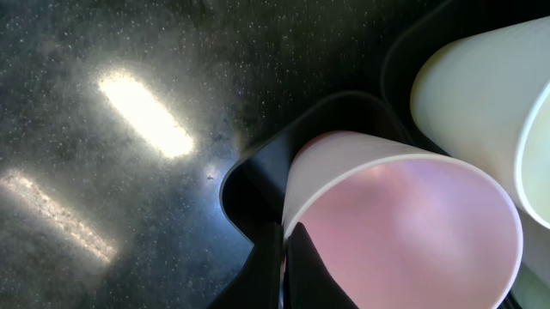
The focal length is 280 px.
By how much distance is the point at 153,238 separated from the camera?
0.675 feet

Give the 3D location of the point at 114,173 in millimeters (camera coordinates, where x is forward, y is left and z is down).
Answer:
(189, 106, 13)

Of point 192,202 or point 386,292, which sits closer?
point 386,292

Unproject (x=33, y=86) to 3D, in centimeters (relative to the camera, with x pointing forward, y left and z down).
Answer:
(16.8, 14.4, -4.2)

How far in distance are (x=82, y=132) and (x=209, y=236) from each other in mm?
112

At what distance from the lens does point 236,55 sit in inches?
6.87

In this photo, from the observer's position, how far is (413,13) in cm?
17.5

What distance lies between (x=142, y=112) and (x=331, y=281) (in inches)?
6.28

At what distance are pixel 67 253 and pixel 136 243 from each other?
5.0cm

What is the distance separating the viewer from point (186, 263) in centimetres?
21.4

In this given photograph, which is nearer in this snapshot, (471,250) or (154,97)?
(471,250)

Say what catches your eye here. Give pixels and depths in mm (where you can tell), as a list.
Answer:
- pink cup (404, 232): 160 mm
- white stored cup (481, 86)

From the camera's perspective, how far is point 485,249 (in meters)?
0.13

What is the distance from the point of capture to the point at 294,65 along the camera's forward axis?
17.9cm

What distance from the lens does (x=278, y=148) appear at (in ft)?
0.63

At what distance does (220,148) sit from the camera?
0.630 ft

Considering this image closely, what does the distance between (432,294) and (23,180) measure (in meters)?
0.26
